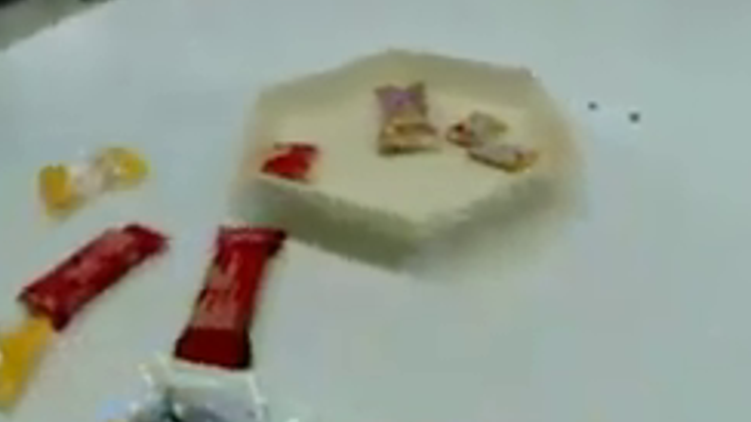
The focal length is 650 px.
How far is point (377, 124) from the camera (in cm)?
44.9
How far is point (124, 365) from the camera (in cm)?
28.4
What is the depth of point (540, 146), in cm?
39.2
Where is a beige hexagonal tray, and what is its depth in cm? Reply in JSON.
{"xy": [398, 220], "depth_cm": 31.6}
